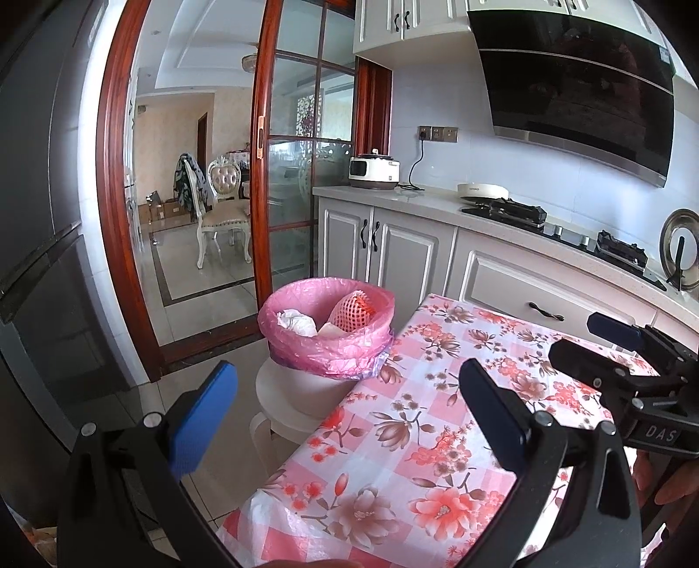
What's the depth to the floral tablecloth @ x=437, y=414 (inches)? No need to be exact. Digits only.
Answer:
14
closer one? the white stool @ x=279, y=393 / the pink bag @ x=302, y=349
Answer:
pink bag
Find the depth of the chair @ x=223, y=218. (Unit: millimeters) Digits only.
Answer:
2359
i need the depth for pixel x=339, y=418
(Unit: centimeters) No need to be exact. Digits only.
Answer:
35
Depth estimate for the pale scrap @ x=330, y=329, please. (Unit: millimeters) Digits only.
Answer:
489
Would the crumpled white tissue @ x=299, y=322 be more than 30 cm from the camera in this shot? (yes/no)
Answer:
Yes
